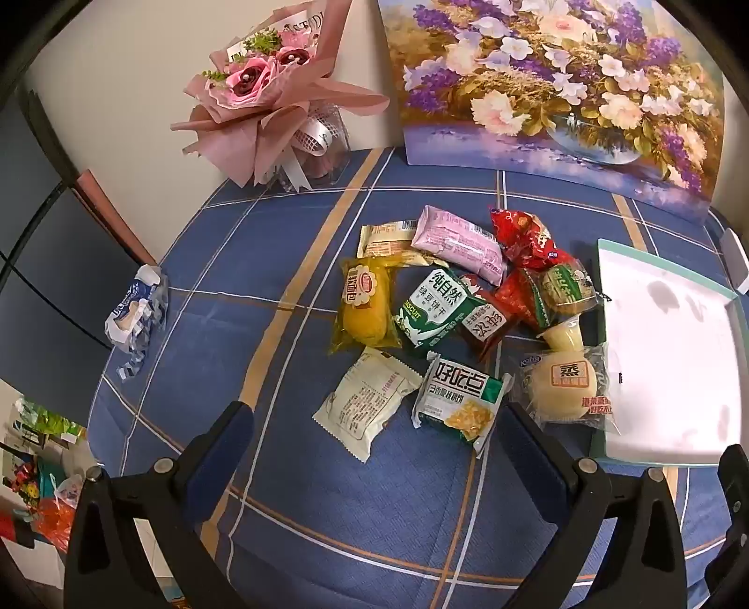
1. With pixel rows counted downward from the top edge, which has the larger row number, the white snack packet @ (368, 396) or the red boxy snack packet @ (526, 241)?
the white snack packet
2. If the robot shifts sideways to the camera's right, does it go away from or toward the pink bouquet @ (261, 117)?
away from
3. Which edge of the image, right or left, should be trimmed inward to remove the pink bouquet @ (261, 117) while keeping the red boxy snack packet @ (526, 241)?
left
4. If you cut the picture in two and binned the half with the red boxy snack packet @ (526, 241), which half, right or left, did you bin?
right
5. To crop the white snack packet @ (368, 396) out of the photo while keeping the pink bouquet @ (261, 117), which edge should you trim from: top or bottom?
bottom
6. If the photo were rotated 90 degrees clockwise, which would be further left: the pink bouquet @ (261, 117) or the red boxy snack packet @ (526, 241)?
the red boxy snack packet
